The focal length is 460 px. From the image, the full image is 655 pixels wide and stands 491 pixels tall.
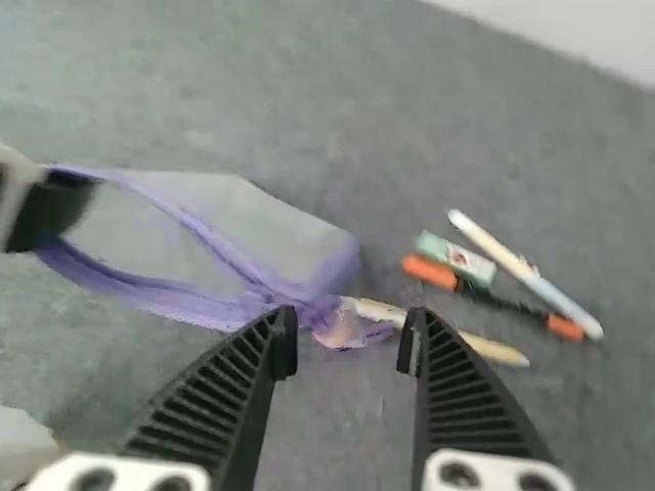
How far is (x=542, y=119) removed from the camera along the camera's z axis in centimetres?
42.1

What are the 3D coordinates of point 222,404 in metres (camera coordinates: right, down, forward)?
(-0.023, 0.032, 0.093)

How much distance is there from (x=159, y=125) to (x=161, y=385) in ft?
0.75

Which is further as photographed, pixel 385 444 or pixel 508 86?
pixel 508 86

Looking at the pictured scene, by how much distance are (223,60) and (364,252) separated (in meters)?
0.24

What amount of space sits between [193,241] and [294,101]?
0.16m

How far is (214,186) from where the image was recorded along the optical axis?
39.2 cm

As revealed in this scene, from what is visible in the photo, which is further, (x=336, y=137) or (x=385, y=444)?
(x=336, y=137)

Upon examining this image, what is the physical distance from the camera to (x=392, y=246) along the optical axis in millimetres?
371

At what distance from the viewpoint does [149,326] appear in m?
0.35

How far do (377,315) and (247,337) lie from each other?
23.8 centimetres

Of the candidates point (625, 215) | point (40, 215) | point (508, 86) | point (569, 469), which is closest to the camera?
point (40, 215)

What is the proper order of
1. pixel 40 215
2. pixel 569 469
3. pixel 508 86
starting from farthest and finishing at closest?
pixel 508 86, pixel 569 469, pixel 40 215

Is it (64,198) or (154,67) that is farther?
(154,67)

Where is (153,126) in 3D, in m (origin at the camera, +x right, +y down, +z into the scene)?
(-0.166, -0.108, 0.417)

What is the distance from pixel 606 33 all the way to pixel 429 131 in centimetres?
18.8

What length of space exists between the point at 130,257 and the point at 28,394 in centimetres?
11.8

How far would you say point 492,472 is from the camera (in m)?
0.07

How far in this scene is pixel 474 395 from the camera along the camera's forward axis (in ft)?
0.30

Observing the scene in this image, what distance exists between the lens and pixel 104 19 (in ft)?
1.55

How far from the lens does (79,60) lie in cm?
44.9

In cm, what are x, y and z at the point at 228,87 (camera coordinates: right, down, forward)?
(-10.2, -15.0, 43.6)

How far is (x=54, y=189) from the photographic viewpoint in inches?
7.48
